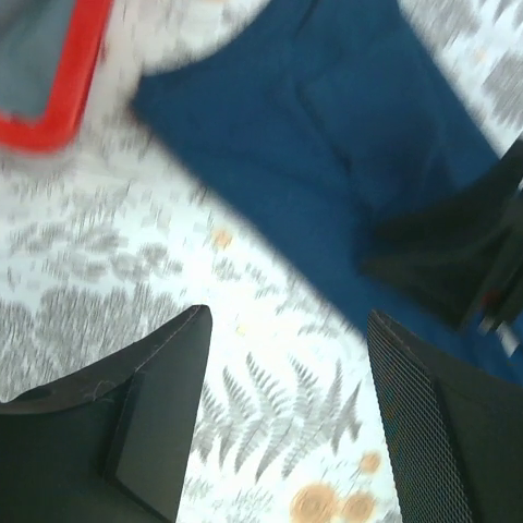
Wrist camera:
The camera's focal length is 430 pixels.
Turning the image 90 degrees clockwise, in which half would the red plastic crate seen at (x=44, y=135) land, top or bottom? top
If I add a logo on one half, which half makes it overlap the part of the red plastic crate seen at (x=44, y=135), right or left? left
